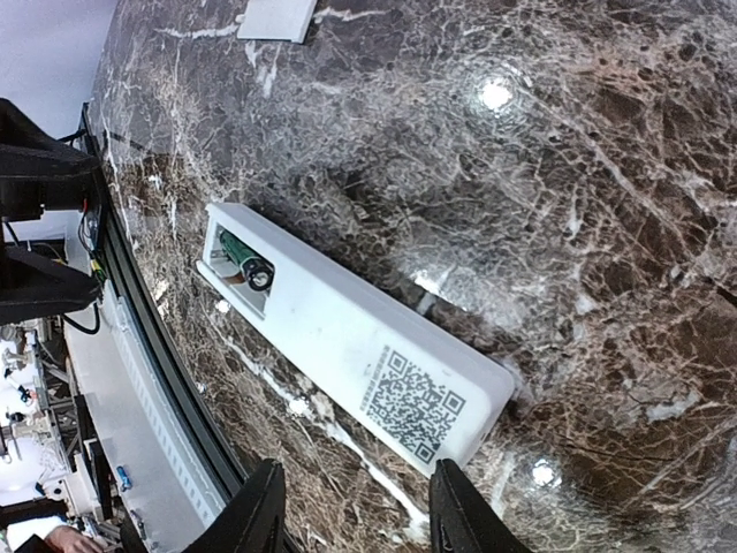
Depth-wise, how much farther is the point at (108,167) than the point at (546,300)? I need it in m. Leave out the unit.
0.272

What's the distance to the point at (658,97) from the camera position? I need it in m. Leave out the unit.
0.072

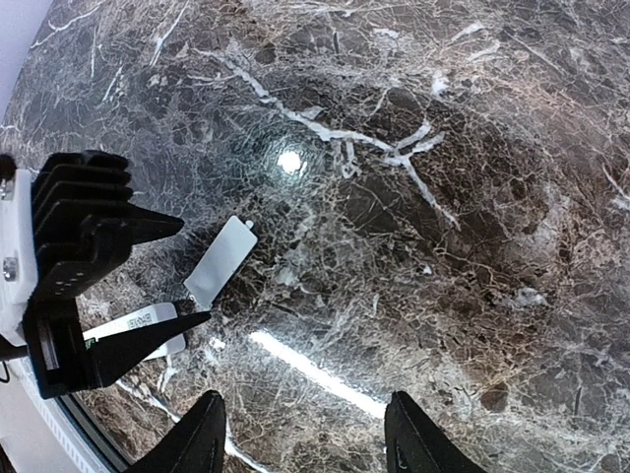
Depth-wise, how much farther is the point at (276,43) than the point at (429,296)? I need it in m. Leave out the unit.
0.041

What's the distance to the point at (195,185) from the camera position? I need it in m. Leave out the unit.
0.220

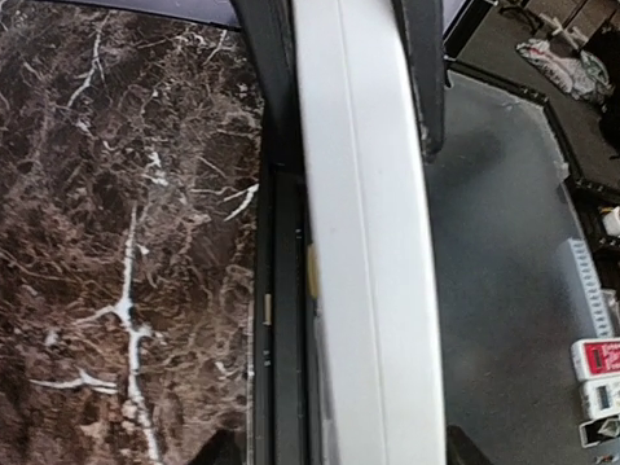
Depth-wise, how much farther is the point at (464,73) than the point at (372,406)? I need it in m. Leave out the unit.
0.652

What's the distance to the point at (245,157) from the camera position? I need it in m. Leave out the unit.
0.468

